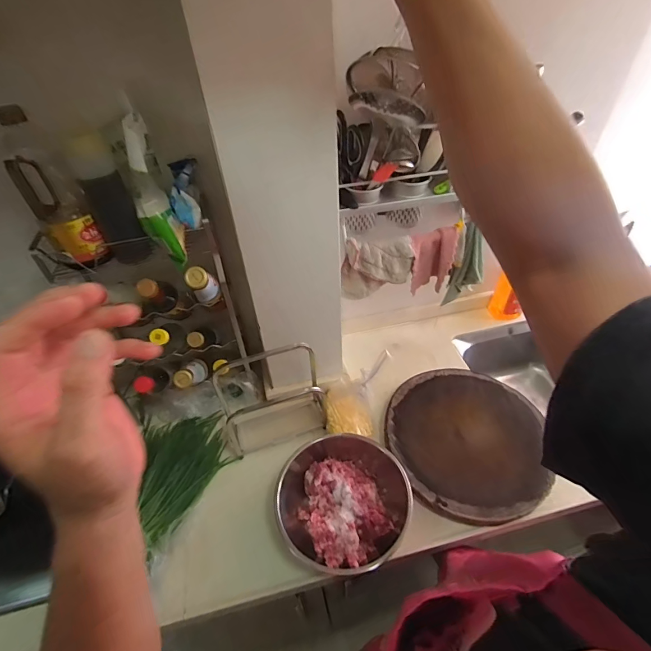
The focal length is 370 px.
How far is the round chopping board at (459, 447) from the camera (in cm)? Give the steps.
Opposite edges: (385, 444), (542, 444)
Real span ≈ 35.3 cm
Span in pixels = 542 - 385 = 157 px
Depth = focal length × real span / span in pixels = 370 × 35.3 / 157 = 83.2 cm
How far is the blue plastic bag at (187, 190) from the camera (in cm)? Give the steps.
Opposite edges: (182, 159), (190, 229)
Real span ≈ 12.8 cm
Span in pixels = √((190 - 182)² + (229 - 159)²) = 70 px
Depth = focal length × real span / span in pixels = 370 × 12.8 / 70 = 67.7 cm
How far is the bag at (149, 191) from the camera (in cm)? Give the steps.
Opposite edges: (125, 116), (182, 267)
Real span ≈ 26.4 cm
Span in pixels = √((182 - 125)² + (267 - 116)²) = 161 px
Depth = focal length × real span / span in pixels = 370 × 26.4 / 161 = 60.7 cm
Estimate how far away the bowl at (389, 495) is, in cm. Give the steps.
Opposite edges: (343, 433), (343, 577)
Real span ≈ 29.3 cm
Span in pixels = 577 - 433 = 144 px
Depth = focal length × real span / span in pixels = 370 × 29.3 / 144 = 75.3 cm
